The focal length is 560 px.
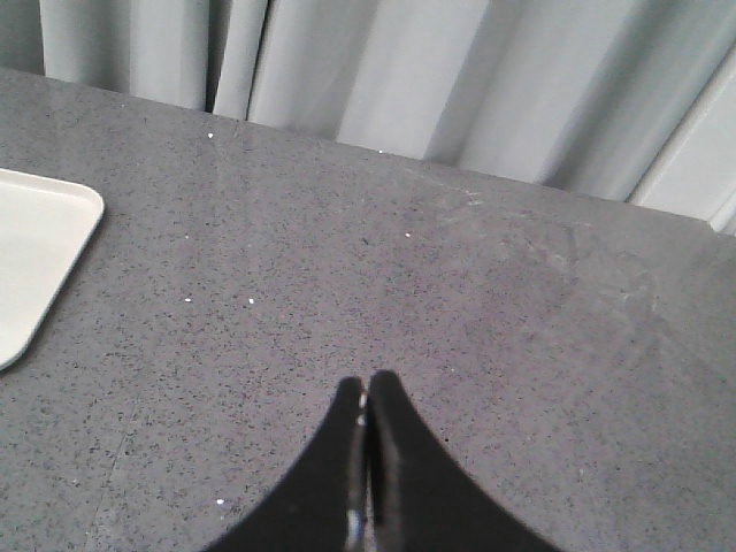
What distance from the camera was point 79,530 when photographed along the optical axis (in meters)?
0.340

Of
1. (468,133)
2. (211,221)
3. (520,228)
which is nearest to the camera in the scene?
(211,221)

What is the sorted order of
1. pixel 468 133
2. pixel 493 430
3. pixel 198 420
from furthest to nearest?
1. pixel 468 133
2. pixel 493 430
3. pixel 198 420

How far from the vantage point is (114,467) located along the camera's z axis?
37.2cm

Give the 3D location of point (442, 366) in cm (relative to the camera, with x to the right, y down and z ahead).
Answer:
(6.9, 9.2, 50.2)

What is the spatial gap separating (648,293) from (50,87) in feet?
2.391

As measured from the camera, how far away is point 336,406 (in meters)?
0.099

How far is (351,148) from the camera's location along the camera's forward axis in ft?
2.391

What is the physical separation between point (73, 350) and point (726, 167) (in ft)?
2.587

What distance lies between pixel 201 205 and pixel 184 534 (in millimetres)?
324

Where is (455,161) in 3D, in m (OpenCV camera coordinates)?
(0.128, -0.142, 0.795)

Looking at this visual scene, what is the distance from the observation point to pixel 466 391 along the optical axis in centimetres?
48.7

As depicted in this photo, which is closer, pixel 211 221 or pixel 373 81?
pixel 211 221

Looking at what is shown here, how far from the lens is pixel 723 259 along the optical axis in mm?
748

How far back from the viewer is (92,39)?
670mm

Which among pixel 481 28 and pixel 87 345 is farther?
pixel 481 28

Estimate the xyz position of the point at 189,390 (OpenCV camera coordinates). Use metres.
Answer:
(-0.131, 0.096, 0.425)

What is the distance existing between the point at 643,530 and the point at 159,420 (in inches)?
14.44

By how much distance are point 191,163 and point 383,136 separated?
0.257 metres

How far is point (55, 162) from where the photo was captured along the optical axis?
1.878 ft

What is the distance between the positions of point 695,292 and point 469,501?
715 millimetres

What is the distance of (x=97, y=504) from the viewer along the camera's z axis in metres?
0.353

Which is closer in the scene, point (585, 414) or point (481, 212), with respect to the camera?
point (585, 414)
